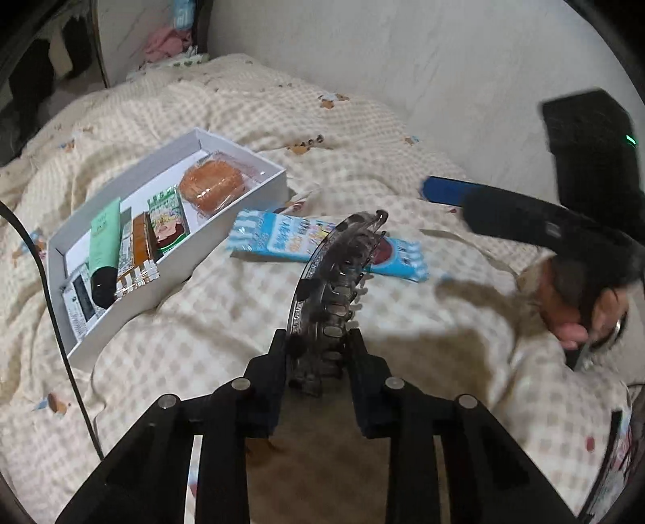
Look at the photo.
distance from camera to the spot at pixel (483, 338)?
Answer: ~12.4 centimetres
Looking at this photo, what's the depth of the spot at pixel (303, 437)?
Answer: ~10.1 centimetres
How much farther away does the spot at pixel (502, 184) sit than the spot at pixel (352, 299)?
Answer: ~28.4 centimetres
